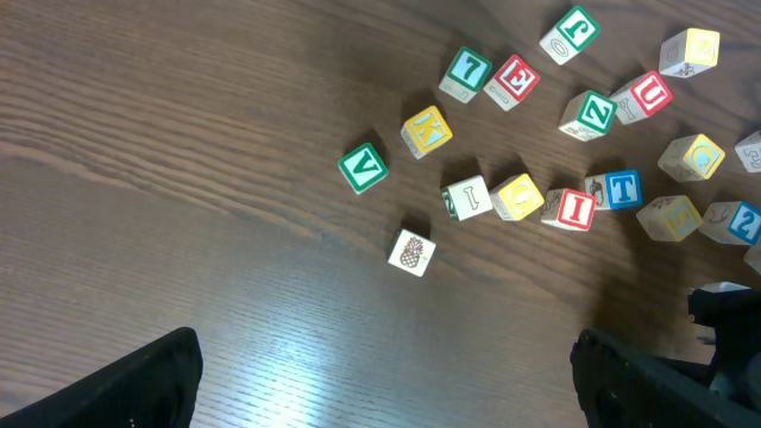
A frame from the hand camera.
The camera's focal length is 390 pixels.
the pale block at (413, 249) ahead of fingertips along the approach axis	0.196m
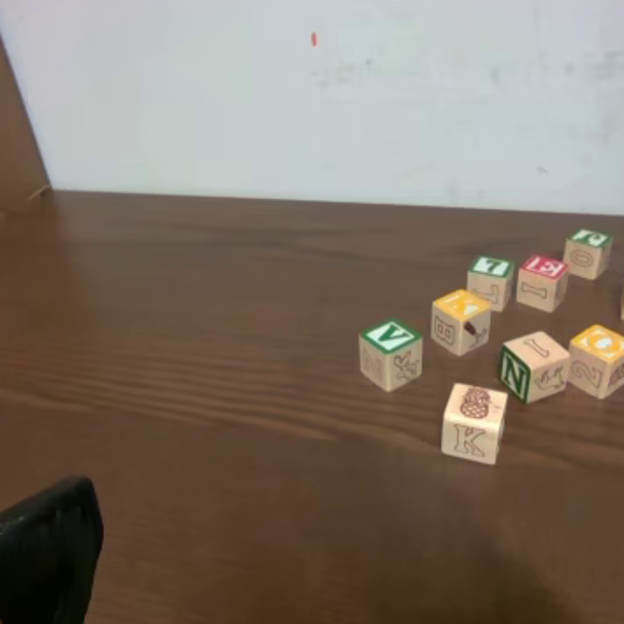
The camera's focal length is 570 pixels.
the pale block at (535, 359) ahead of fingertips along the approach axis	0.223m
